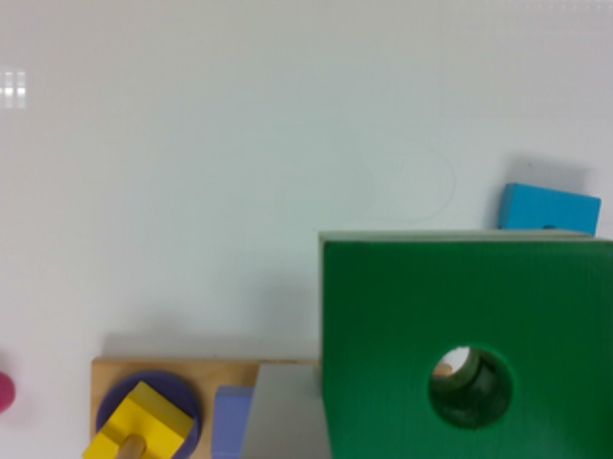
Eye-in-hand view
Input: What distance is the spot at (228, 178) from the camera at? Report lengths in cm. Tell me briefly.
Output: About 46.6 centimetres from the camera.
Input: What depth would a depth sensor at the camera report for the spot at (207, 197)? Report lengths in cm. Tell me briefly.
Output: About 46.6 centimetres.
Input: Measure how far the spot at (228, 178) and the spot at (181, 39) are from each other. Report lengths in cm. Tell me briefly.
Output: Around 11.4 centimetres.
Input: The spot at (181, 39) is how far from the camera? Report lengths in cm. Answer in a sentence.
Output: The camera is 46.0 centimetres from the spot at (181, 39).
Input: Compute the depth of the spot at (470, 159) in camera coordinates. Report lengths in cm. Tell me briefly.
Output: Close to 47.0 centimetres.
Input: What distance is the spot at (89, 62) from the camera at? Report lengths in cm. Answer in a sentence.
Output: It's about 45.9 centimetres away.
